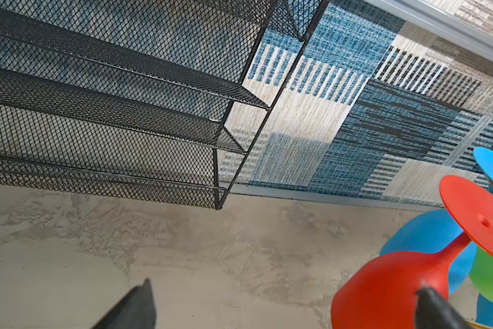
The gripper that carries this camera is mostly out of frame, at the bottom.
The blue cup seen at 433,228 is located 32 centimetres from the end effector's fingertips.
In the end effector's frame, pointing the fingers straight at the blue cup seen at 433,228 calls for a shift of 17 centimetres to the right and 17 centimetres down.
